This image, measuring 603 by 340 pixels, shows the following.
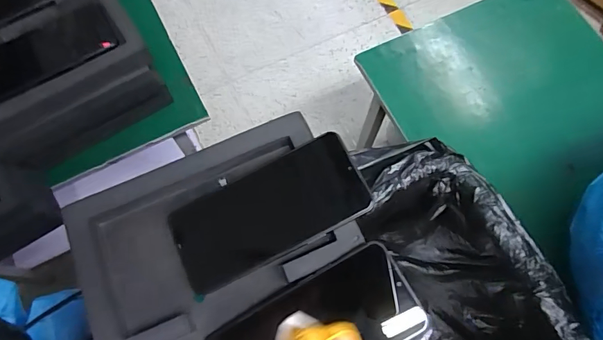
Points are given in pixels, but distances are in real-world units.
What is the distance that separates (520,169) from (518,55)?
0.640ft

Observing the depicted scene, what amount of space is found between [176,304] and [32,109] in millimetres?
333

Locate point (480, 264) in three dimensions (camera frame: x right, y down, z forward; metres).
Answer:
(0.250, 0.131, 0.567)

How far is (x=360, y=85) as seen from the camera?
1.227 metres

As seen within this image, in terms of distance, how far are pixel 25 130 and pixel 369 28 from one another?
3.408 ft

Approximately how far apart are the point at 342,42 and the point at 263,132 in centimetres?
100.0

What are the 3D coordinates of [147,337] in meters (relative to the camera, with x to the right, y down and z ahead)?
(-0.119, 0.130, 0.316)

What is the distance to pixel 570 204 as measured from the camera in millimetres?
633

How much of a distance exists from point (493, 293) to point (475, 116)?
0.284m

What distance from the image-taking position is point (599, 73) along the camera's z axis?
0.660 metres

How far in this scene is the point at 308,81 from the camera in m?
1.224

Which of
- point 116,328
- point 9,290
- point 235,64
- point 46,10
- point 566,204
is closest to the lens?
point 116,328

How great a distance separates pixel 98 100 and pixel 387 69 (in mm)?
442

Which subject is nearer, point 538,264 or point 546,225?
point 538,264

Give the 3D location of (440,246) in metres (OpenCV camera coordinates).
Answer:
(0.226, 0.124, 0.660)

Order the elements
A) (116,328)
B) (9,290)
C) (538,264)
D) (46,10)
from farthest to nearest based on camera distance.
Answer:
1. (46,10)
2. (538,264)
3. (9,290)
4. (116,328)

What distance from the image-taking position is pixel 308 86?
48.19 inches

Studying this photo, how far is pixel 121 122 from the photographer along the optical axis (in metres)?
0.602

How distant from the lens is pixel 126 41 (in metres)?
0.503

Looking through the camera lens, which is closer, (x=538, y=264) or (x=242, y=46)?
(x=538, y=264)

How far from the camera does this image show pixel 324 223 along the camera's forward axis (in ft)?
1.078

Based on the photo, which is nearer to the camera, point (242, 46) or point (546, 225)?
point (546, 225)

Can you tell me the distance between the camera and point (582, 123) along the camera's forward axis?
2.108 ft
